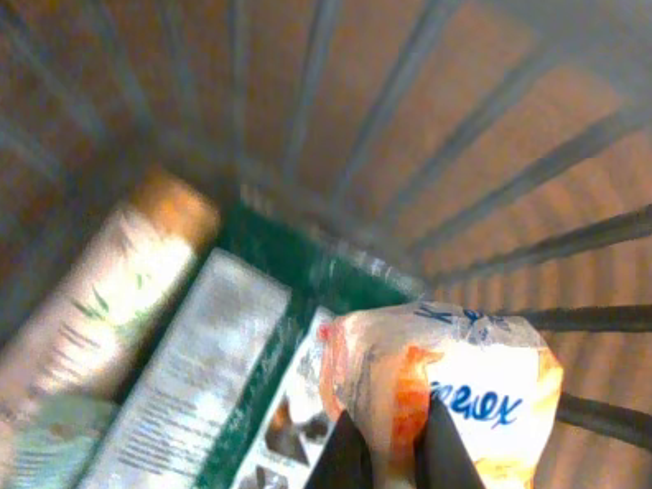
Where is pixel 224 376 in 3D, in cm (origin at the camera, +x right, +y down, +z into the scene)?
(-5.5, 7.3, 30.8)

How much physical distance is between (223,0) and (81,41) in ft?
0.236

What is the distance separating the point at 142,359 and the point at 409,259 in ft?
0.554

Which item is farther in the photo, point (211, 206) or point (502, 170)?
point (211, 206)

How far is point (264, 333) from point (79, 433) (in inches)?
4.11

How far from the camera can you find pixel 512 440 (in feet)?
0.327

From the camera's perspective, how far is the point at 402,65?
19.7 cm

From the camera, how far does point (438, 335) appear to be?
0.092 meters

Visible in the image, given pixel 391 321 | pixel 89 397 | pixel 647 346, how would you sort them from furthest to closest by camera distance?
pixel 89 397, pixel 647 346, pixel 391 321

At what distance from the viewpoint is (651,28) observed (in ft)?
0.473

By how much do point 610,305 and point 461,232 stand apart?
0.105 meters

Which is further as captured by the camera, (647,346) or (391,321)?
(647,346)

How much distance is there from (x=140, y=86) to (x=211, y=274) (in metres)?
0.107

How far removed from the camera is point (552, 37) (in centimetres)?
15.7

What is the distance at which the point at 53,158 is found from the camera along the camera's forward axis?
282 mm

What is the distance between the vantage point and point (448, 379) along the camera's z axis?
0.090 m

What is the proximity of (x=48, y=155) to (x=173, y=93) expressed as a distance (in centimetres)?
7.0

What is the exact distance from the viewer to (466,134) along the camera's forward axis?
0.699 ft

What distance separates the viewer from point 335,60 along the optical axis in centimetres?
21.5

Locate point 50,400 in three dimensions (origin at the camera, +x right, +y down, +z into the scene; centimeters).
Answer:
(-14.0, 8.0, 29.4)

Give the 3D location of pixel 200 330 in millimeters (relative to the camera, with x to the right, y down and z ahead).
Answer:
(-68, 48, 308)

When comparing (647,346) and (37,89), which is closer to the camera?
(647,346)

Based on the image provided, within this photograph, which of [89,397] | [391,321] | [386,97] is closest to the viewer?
[391,321]
